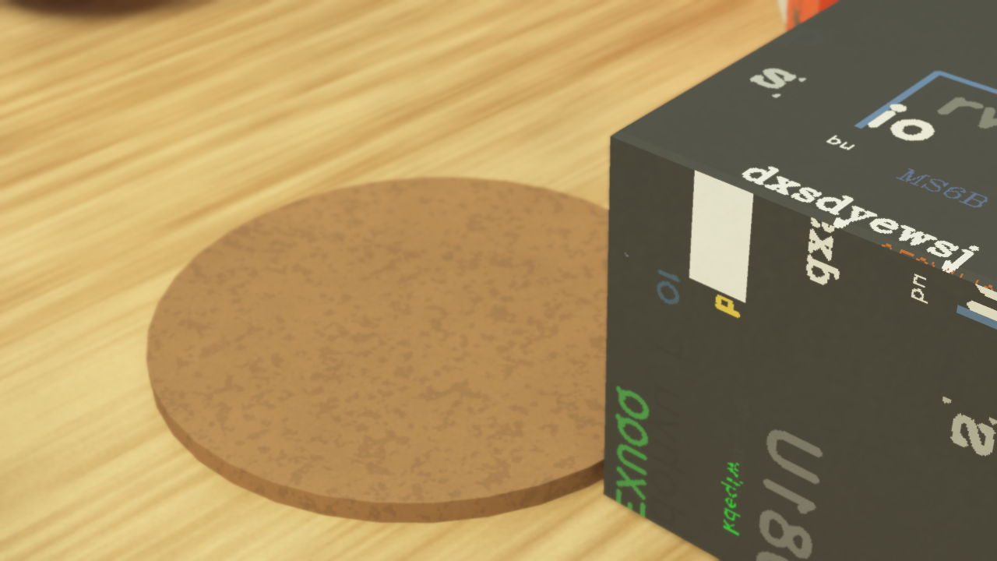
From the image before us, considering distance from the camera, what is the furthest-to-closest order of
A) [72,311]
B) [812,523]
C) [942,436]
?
[72,311] → [812,523] → [942,436]

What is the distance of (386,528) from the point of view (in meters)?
0.25

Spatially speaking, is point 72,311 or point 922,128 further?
point 72,311

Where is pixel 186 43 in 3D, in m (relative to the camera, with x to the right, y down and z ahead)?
(-0.073, -0.055, 0.393)

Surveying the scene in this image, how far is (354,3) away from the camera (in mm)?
410

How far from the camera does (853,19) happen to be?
0.25m

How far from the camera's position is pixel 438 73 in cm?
37.8

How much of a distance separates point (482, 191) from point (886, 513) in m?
0.13

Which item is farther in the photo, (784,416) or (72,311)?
(72,311)

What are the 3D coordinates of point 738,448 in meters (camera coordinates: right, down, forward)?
(0.033, 0.023, 0.232)

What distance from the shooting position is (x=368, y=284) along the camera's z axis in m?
0.30

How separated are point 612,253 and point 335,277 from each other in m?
0.08

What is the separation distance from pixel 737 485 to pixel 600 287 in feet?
0.23

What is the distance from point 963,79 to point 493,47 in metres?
0.17

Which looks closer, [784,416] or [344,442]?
[784,416]

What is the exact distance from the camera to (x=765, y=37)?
15.34 inches

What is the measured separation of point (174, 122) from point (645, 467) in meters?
0.16

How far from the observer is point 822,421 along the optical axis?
0.718ft

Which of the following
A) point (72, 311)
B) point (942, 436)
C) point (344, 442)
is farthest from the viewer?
point (72, 311)

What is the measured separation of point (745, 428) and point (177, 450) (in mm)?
94

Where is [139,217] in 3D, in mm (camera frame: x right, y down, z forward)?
(-70, -12, 329)

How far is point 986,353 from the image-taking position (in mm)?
196

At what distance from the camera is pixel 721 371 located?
0.23 meters
